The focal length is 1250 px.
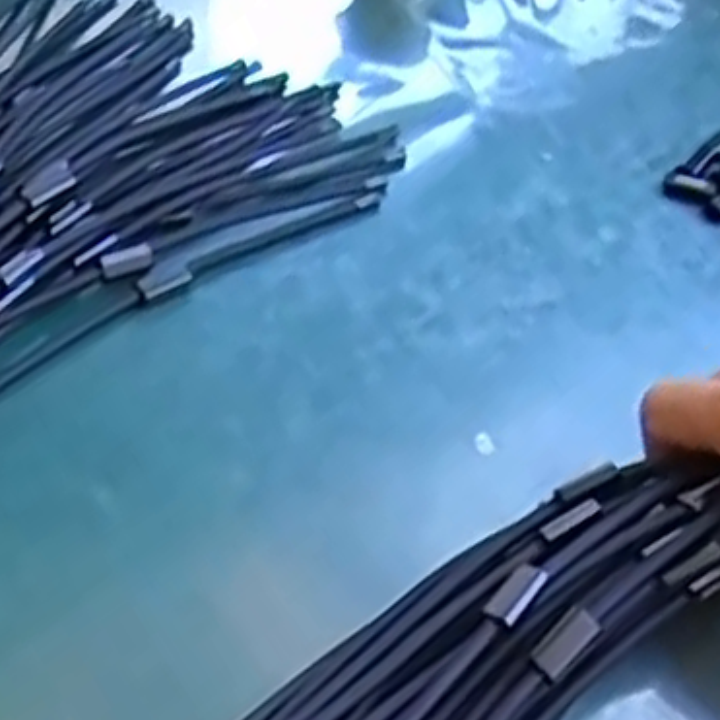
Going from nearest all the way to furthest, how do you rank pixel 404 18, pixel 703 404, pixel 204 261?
pixel 703 404
pixel 204 261
pixel 404 18

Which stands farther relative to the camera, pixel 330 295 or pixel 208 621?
pixel 330 295

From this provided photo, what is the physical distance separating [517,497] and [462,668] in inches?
3.04

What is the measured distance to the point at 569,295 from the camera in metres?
0.457

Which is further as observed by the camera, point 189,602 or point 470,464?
point 470,464

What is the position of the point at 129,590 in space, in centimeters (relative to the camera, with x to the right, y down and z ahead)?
(-6.5, 6.5, 35.6)

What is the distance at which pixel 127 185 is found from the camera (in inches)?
17.49

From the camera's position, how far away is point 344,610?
0.363 metres

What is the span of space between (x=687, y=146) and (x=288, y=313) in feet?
0.668

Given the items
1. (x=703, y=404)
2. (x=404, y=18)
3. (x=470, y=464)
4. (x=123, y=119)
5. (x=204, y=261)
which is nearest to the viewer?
(x=703, y=404)

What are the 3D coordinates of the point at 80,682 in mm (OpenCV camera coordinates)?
(-75, 86, 337)

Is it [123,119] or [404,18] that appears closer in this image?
[123,119]

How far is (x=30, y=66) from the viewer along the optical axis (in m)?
0.495

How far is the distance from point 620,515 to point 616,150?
216 mm

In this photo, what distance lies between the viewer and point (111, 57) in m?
0.513

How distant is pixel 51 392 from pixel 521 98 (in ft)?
0.819

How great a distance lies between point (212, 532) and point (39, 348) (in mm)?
85

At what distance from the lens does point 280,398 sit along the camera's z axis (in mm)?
406

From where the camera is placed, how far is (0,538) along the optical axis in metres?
0.356

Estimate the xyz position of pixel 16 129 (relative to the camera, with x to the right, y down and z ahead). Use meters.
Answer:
(-0.129, -0.086, 0.457)

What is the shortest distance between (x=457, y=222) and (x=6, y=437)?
0.619 ft

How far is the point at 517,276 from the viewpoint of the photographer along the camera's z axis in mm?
456

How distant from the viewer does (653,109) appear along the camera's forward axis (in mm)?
543
